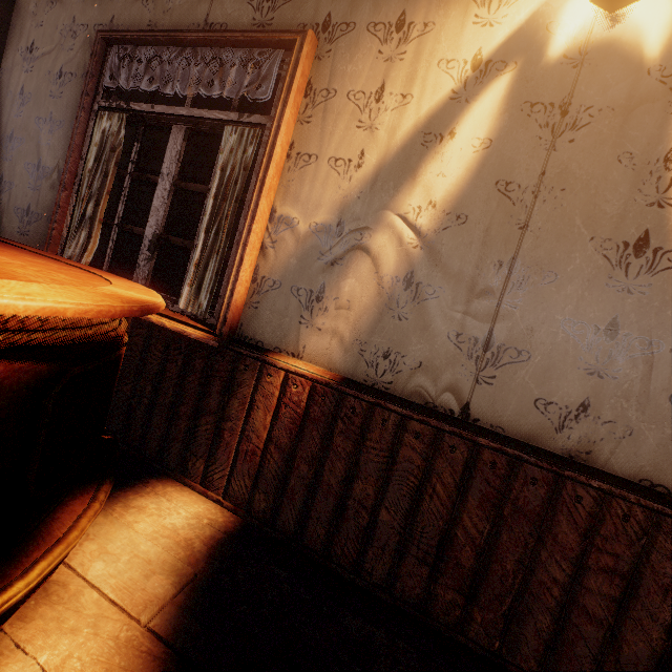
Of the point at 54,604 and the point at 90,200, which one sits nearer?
the point at 54,604

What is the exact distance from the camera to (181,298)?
1.89 m

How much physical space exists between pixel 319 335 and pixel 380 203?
2.29 ft

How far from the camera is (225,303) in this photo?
176 cm

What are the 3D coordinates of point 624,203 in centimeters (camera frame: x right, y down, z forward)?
(111, -51, 129)

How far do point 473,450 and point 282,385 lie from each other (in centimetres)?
91

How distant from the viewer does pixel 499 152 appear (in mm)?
1438

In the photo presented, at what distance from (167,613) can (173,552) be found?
0.27 meters

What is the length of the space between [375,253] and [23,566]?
1.68 metres

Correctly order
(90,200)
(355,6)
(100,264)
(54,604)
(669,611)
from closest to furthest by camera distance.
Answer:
(54,604)
(669,611)
(355,6)
(90,200)
(100,264)

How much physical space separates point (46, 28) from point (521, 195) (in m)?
3.50

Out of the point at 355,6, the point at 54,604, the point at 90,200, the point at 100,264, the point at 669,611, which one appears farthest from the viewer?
the point at 100,264

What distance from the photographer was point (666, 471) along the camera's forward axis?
1218 millimetres

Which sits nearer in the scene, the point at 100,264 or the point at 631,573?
the point at 631,573

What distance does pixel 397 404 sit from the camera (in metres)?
1.50

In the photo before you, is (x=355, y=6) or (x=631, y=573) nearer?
(x=631, y=573)

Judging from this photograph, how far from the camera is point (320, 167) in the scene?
1707 mm

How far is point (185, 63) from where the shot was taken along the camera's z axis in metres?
2.01

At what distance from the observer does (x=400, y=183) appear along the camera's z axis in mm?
1571

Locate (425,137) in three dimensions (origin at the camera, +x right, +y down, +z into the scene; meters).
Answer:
(0.41, -0.91, 1.54)

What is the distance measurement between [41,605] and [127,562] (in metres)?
0.27

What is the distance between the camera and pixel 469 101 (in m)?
1.49

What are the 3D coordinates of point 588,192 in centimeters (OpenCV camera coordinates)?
(100, -57, 133)
